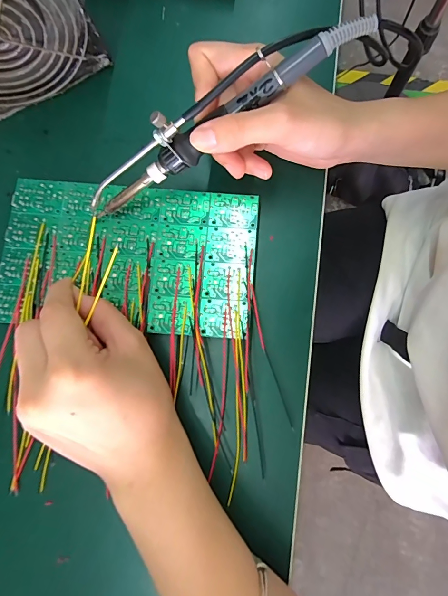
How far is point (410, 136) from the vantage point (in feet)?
0.743

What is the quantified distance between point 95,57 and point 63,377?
0.795ft

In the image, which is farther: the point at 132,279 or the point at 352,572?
the point at 352,572

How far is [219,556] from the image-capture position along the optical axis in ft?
0.672

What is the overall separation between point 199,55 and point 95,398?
0.654 feet

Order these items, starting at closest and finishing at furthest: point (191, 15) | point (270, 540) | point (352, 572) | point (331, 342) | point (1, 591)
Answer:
point (270, 540) → point (191, 15) → point (1, 591) → point (331, 342) → point (352, 572)

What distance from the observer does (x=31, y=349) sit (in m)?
0.202

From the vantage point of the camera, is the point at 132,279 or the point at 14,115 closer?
the point at 132,279

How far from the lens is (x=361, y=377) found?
0.378 m

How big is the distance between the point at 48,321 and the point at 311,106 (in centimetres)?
19.3

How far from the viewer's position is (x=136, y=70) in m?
0.278

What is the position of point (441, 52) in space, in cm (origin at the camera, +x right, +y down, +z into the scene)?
(72.3, -82.7, 99.0)

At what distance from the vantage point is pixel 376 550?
95.6cm

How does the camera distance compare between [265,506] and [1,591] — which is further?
[1,591]

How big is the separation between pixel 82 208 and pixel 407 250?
0.309 meters

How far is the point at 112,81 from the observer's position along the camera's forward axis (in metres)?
0.276

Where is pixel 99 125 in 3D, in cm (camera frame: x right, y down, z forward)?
(-9.7, -14.2, 27.3)

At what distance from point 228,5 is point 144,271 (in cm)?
24.1

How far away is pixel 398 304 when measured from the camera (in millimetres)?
360

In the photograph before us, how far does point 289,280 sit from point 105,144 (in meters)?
0.179

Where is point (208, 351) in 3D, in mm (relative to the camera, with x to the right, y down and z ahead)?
(-9, 32, 258)

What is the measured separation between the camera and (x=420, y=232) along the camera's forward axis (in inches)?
13.54

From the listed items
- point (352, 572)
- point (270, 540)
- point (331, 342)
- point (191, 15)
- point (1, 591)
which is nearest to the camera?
point (270, 540)
